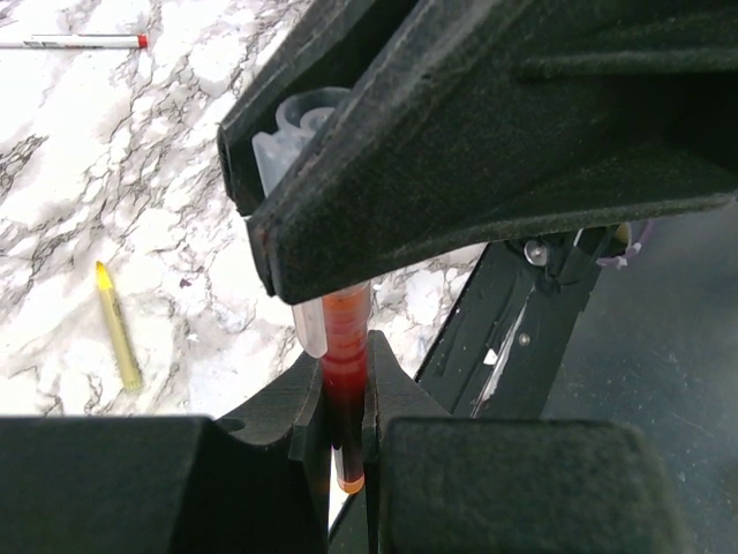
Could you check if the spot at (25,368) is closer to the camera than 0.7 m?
yep
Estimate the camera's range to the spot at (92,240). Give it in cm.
The depth is 36.1 cm.
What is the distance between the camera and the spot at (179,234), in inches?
About 15.1 in from the camera.
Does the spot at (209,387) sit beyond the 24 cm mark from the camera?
yep
